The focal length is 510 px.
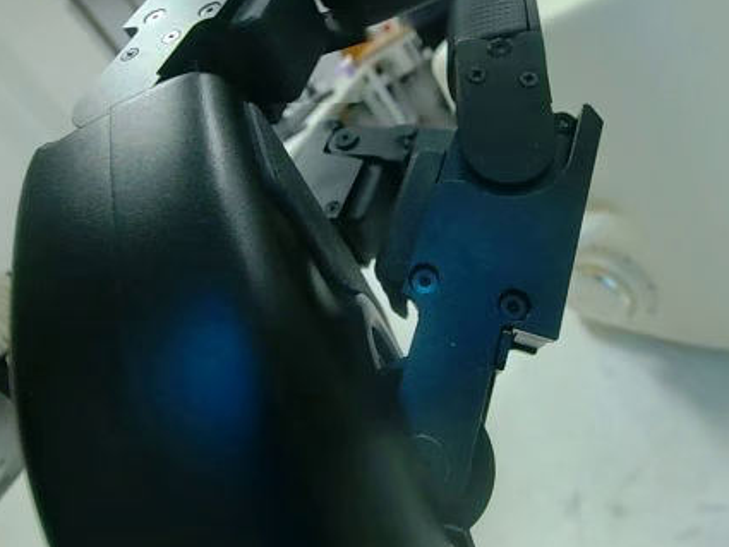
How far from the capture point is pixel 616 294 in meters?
0.252

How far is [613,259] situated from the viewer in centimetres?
23.7

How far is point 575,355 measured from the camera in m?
0.306

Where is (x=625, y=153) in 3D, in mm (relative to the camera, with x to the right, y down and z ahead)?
(105, -48, 194)

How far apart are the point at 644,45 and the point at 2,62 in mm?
2473

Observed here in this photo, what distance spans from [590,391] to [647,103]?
0.165 m

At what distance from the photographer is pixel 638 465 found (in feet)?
0.775

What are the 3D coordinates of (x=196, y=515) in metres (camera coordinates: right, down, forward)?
(-0.013, 0.018, 0.043)

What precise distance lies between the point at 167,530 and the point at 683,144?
20.6 centimetres

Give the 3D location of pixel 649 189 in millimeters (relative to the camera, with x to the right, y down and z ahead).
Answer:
(118, -34, 200)

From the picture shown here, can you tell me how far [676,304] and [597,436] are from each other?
0.077m

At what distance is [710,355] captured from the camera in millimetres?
254

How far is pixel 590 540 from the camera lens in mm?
225

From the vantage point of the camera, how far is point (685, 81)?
0.169 metres

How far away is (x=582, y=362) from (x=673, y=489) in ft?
0.287

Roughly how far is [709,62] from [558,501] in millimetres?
201

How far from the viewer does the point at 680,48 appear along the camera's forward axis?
0.538ft

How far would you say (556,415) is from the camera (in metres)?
0.283
